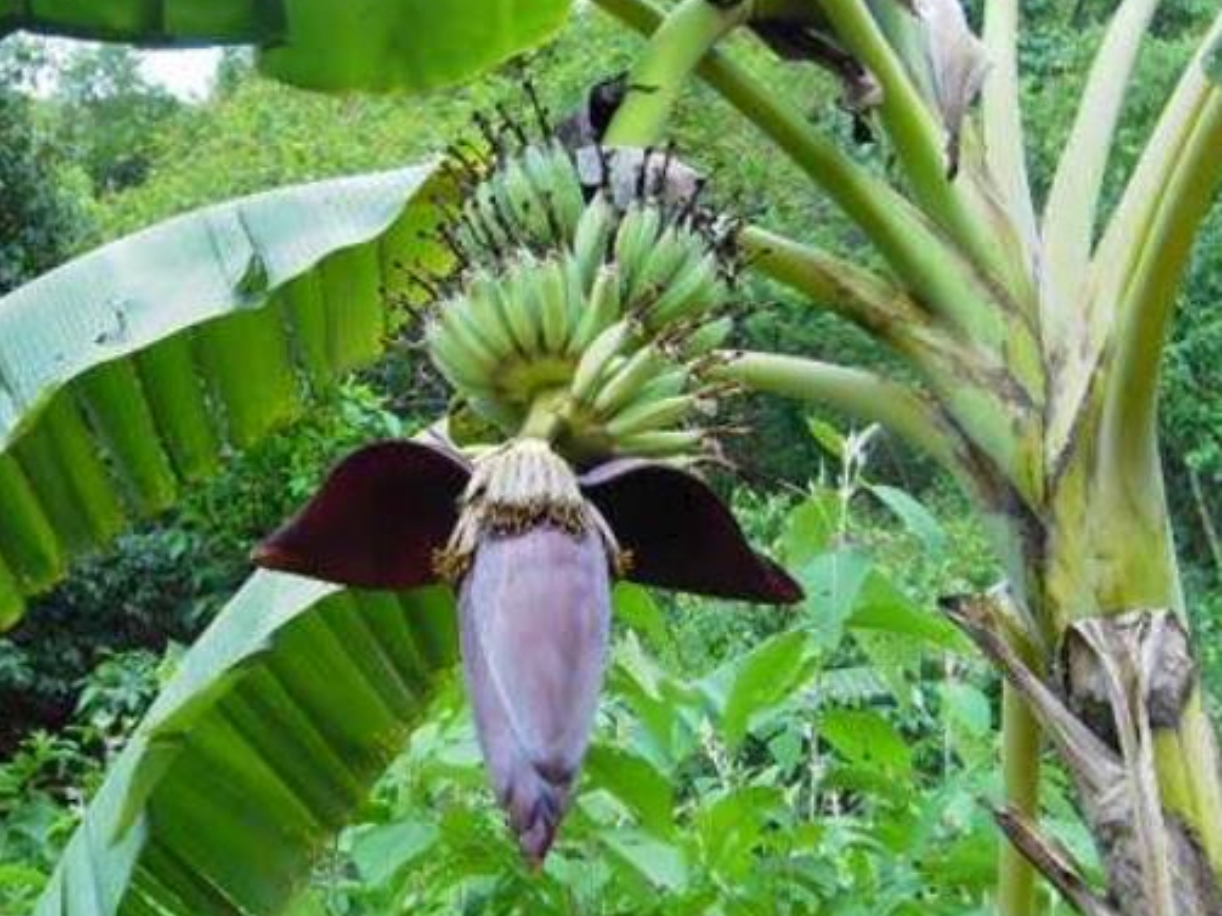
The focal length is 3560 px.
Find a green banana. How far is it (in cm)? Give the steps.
Position in the image: (552, 307)
Endpoints: (550, 263), (557, 353)
Apparent span = √((557 - 550)² + (353 - 263)²) = 90 px
Actual span ≈ 5.3 cm
Distance from the camera = focal length · actual span / apparent span = 3560 · 5.3 / 90 = 209.6 cm
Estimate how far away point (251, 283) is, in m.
3.270
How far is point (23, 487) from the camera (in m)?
3.614
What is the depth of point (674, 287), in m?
2.122
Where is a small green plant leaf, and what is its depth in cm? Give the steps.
Position in the image: (766, 679)
Endpoints: (722, 730), (805, 632)
Apparent span = √((805 - 722)² + (730 - 632)²) = 128 px
Actual span ≈ 11.0 cm
Distance from the camera = focal length · actual span / apparent span = 3560 · 11.0 / 128 = 305.9 cm
